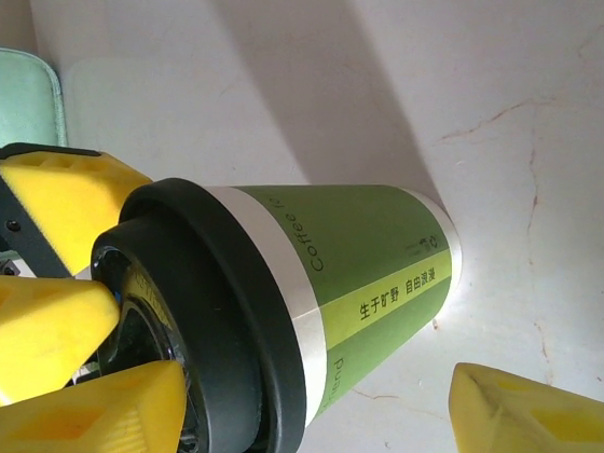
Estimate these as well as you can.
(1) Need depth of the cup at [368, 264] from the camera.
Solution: 12.4 cm
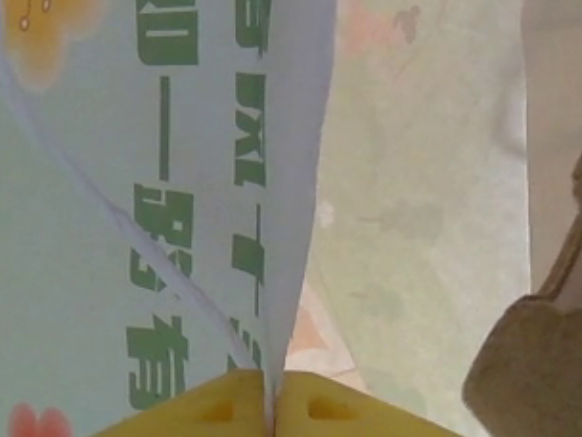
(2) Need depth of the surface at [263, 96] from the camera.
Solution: 9.7 cm
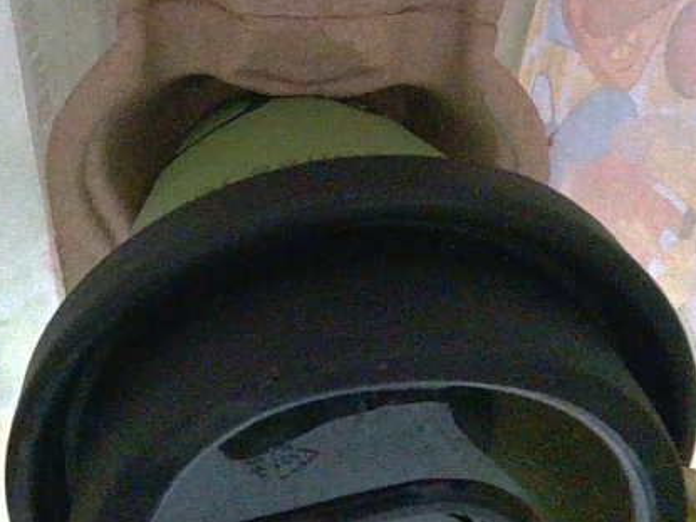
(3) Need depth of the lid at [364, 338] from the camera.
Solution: 6.7 cm
